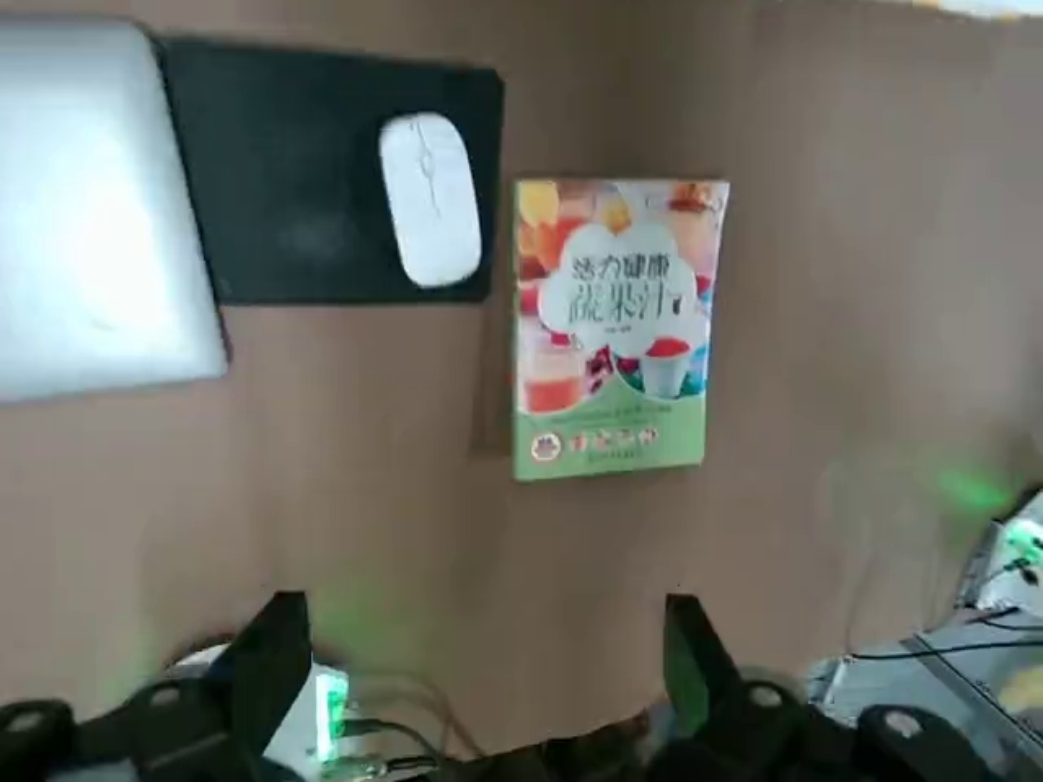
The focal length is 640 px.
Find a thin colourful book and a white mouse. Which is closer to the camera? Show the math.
Thin colourful book: at (613, 253), depth ≈ 49.4 cm
White mouse: at (426, 163), depth ≈ 41.2 cm
Compare the depths: 41.2 < 49.4
Closer: white mouse
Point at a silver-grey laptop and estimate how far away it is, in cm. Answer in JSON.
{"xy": [106, 297], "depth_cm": 40.0}
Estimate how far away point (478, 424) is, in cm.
53.7
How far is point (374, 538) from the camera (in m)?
0.552
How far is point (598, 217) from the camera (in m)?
0.479
